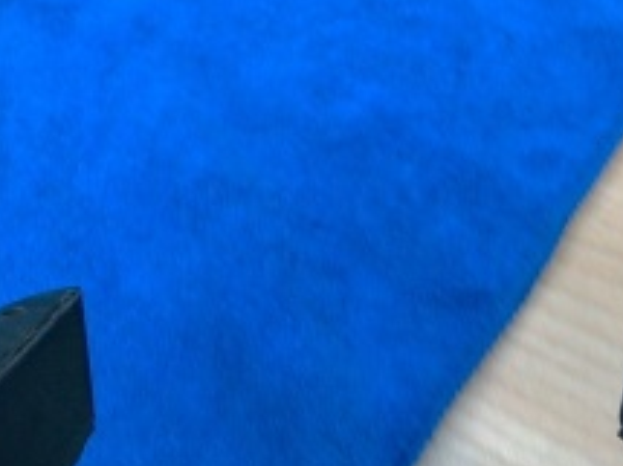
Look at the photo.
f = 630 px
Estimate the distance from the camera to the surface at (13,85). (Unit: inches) 8 inches
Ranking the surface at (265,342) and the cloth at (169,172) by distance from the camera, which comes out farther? The cloth at (169,172)
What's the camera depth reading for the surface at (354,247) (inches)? 7 inches
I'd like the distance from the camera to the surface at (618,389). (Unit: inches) 6 inches
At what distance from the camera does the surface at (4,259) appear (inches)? 7 inches
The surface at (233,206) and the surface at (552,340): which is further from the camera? The surface at (233,206)
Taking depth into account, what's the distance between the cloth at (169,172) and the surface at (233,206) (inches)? 1 inch
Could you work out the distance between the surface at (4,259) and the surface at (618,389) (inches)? 6 inches
